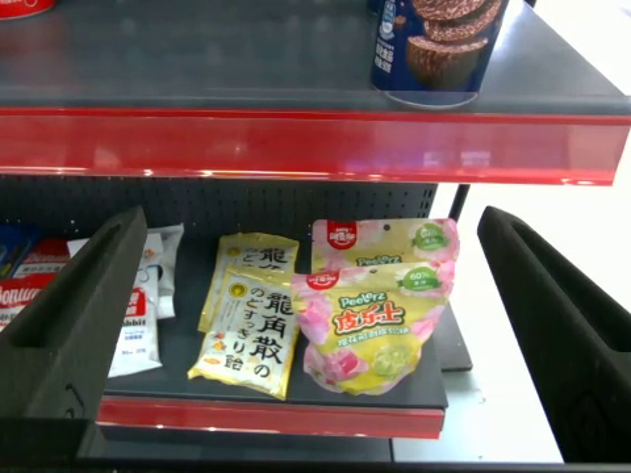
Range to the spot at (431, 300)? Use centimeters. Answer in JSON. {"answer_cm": 49.7}
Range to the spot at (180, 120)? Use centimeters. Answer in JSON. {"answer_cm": 24.1}
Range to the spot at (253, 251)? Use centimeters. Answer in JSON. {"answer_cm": 72.0}
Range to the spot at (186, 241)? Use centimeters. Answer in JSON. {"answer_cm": 76.5}
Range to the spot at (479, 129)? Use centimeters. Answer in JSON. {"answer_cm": 25.4}
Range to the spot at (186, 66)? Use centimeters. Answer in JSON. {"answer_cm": 28.6}
